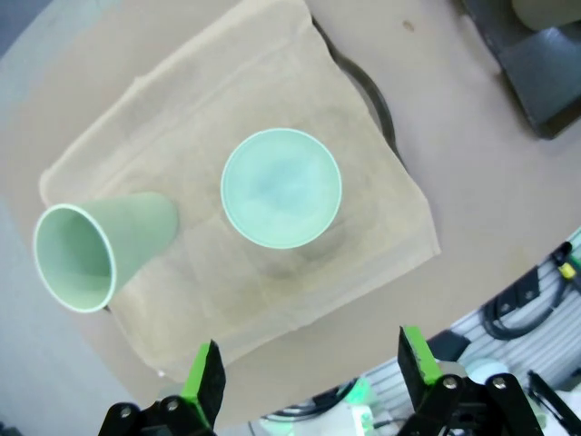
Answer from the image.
[request] What's the distance between the surface at (73, 302) and the bowl seen at (280, 187)?
[reply] 227 mm
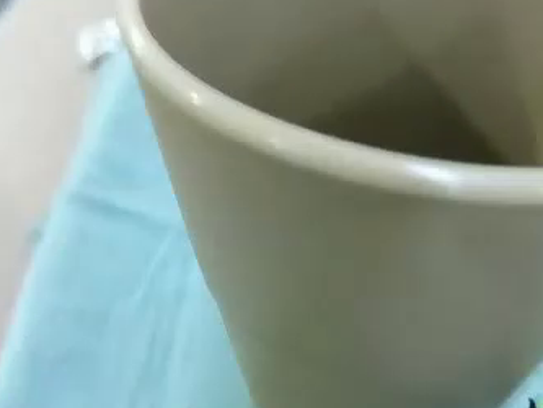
[request] What's the distance between the tumbler seen at (428, 204) and the surface at (312, 332)?
[reply] 33 mm
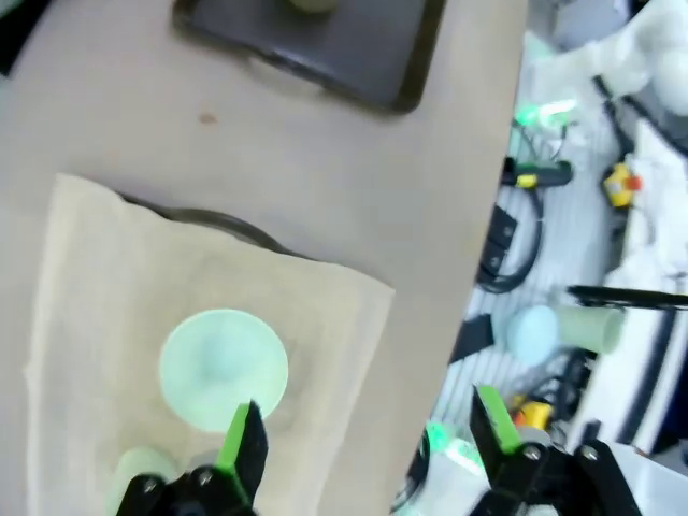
[request] What's the distance between the surface at (97, 253) and the surface at (115, 28)?
[reply] 239 mm
